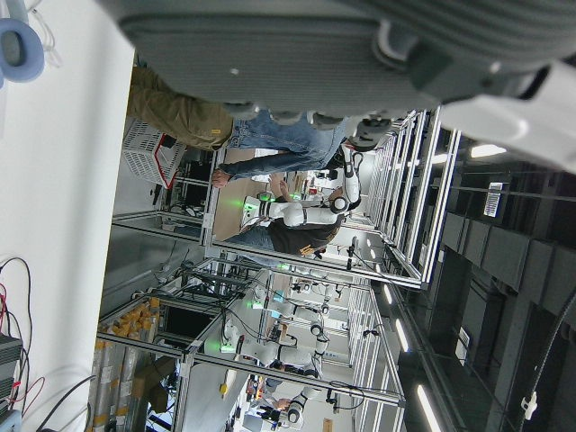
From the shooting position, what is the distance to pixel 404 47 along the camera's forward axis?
0.086m

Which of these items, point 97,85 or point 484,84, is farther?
point 97,85

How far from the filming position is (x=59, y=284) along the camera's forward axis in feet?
3.178

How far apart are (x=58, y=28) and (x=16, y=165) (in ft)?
0.976

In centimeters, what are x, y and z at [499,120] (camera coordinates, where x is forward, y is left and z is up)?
(9.8, -5.0, 2.2)

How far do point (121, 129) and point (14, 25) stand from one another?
36.8 cm

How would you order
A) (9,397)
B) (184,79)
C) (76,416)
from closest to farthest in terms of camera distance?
1. (184,79)
2. (9,397)
3. (76,416)

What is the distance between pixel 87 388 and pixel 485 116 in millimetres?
1243

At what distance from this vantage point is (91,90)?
95.4 cm

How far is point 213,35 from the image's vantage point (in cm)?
9.1

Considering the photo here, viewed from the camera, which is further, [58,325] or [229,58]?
[58,325]

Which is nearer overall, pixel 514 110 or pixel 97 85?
pixel 514 110

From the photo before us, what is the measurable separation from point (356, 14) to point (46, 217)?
100.2 centimetres

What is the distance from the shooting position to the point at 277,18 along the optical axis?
85 millimetres

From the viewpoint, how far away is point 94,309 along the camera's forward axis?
1.067 metres

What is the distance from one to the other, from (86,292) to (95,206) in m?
0.216

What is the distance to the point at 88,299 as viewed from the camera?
1043 millimetres

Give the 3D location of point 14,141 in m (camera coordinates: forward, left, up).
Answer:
(0.835, 0.552, 0.146)

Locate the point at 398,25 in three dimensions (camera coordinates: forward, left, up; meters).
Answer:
(0.080, -0.021, 0.036)

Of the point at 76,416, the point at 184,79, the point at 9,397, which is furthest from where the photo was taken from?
the point at 76,416

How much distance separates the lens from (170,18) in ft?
0.294

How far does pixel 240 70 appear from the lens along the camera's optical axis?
10.2 cm

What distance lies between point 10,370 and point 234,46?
3.306ft
